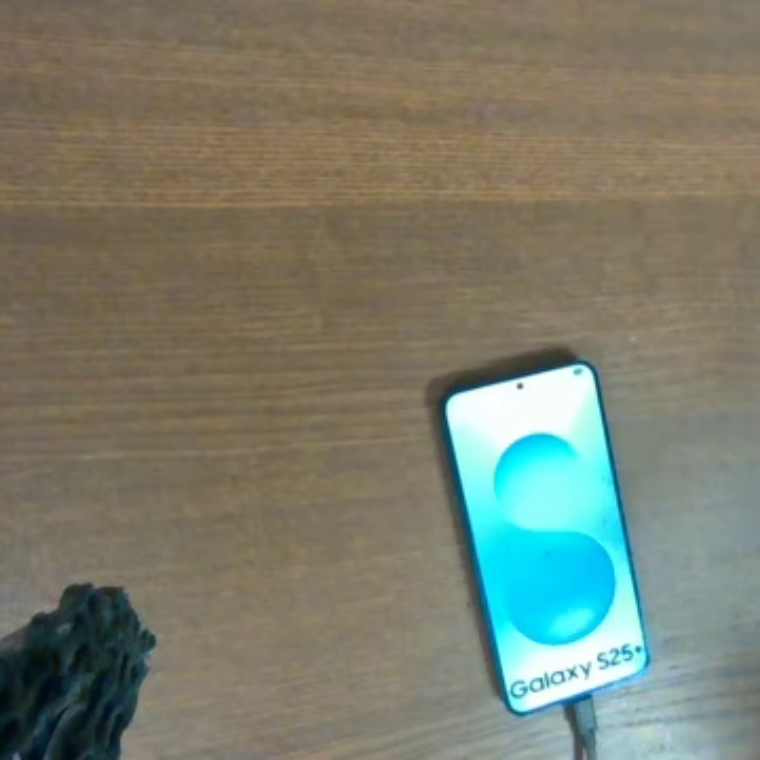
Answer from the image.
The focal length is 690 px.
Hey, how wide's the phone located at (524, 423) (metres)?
0.074 meters.
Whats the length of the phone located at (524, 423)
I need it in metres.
0.155 meters.
